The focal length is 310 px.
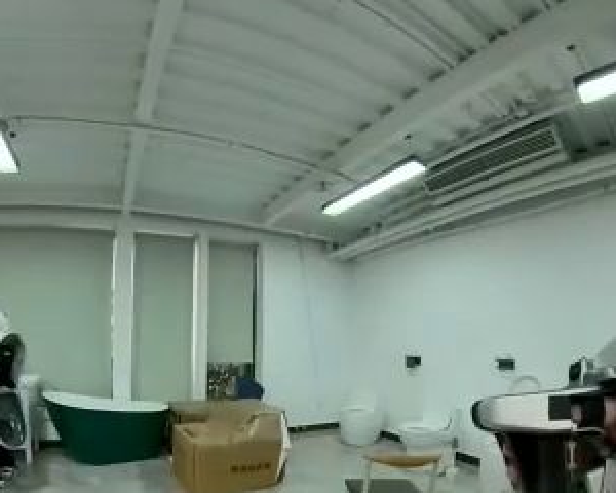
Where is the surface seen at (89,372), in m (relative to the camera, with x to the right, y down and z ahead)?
(-2.338, 1.286, 2.597)

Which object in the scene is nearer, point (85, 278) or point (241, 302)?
point (85, 278)

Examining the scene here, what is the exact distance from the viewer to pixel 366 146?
2769mm

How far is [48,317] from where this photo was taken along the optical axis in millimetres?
2515

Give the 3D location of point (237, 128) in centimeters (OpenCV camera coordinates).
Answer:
(-53.2, -99.4, 261.0)

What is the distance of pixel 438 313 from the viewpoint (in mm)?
3694

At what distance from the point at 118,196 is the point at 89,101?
1401 millimetres

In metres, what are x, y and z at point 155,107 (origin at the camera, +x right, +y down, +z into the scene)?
(-1.056, -1.115, 2.200)

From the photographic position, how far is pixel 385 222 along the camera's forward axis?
4221mm

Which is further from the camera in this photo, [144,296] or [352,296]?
[352,296]

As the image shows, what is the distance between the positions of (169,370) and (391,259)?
10.612 ft

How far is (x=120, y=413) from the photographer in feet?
6.841

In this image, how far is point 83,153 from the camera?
7.911ft

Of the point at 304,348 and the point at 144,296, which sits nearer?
the point at 144,296

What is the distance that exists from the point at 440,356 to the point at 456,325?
39.7 centimetres

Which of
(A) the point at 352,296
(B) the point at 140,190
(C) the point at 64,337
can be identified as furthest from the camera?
(A) the point at 352,296

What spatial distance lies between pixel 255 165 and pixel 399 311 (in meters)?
2.521

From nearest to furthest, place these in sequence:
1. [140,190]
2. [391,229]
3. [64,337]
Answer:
[64,337]
[140,190]
[391,229]

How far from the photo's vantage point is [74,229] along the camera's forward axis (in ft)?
9.796

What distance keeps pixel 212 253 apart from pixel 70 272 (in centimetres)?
178.2

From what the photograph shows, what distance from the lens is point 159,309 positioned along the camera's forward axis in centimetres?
333.4

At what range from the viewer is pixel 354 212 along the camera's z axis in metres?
4.236

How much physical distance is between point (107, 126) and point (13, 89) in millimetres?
736
